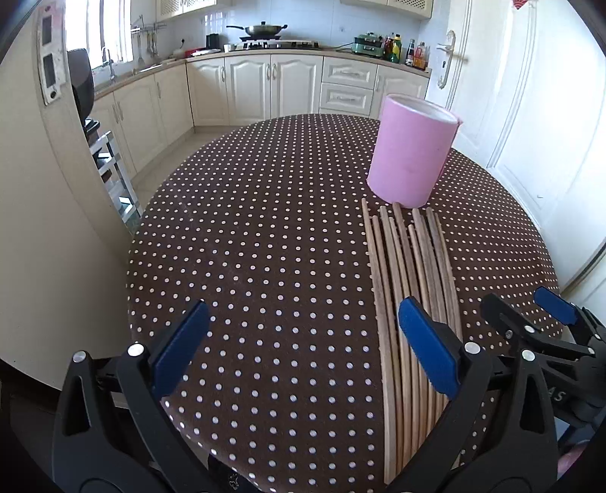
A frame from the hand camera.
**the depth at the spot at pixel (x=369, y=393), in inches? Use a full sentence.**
The spot at pixel (x=369, y=393) appears at a camera distance of 4.7 inches.

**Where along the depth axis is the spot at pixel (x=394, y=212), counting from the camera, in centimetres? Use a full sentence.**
Measured from the camera, the spot at pixel (x=394, y=212) is 23.3 centimetres away.

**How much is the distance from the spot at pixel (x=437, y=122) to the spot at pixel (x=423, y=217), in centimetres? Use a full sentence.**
The distance of the spot at pixel (x=437, y=122) from the spot at pixel (x=423, y=217) is about 10.2 centimetres.

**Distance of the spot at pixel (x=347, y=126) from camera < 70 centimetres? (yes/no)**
Yes

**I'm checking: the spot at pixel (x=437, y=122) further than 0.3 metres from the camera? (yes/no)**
No

